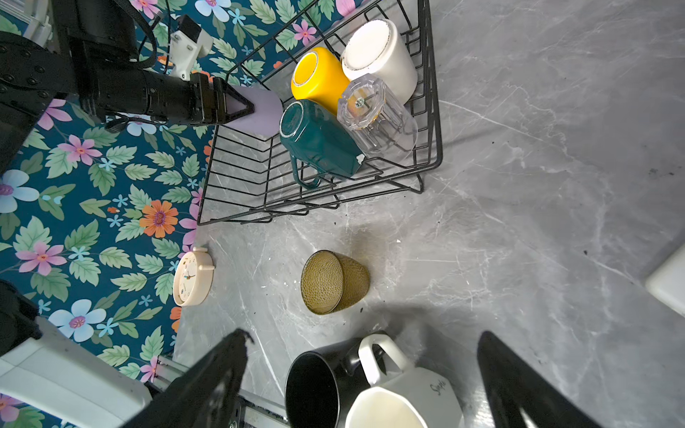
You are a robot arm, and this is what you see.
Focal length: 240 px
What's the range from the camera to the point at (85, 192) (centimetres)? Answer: 59.9 centimetres
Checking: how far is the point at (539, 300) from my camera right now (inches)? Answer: 9.4 inches
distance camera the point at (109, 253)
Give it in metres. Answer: 0.617 metres
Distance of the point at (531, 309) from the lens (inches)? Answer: 9.5 inches
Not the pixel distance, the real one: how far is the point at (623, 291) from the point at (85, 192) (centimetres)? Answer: 99.7 centimetres
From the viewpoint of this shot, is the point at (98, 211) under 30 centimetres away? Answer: no
